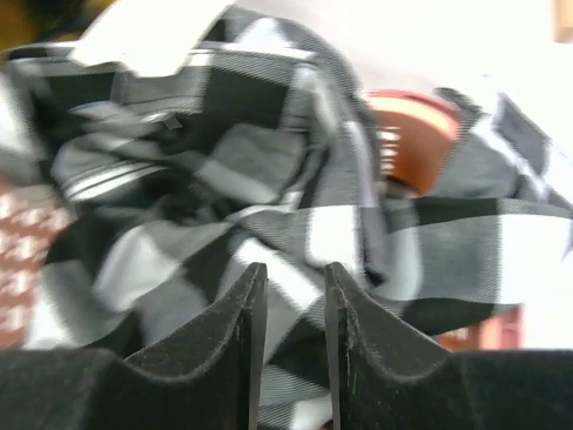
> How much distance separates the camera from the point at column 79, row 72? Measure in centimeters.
19.8 centimeters
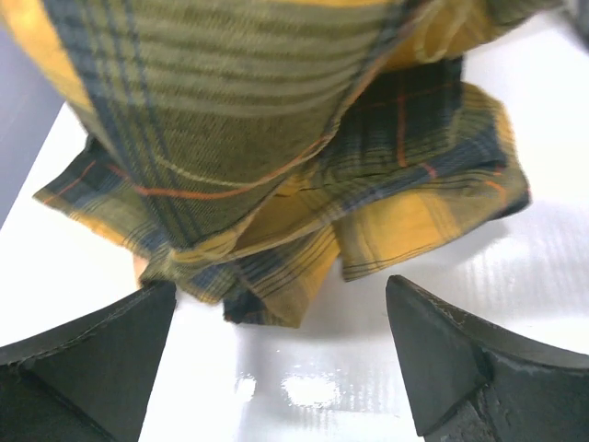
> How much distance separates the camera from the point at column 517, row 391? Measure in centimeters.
6.2 centimeters
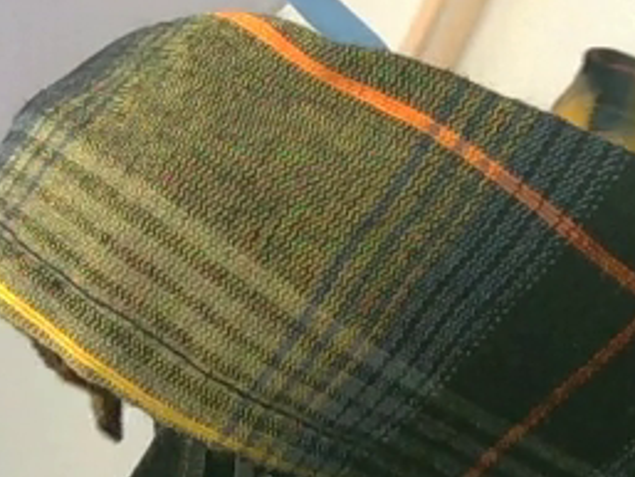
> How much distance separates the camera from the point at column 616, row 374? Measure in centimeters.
10.4 centimeters
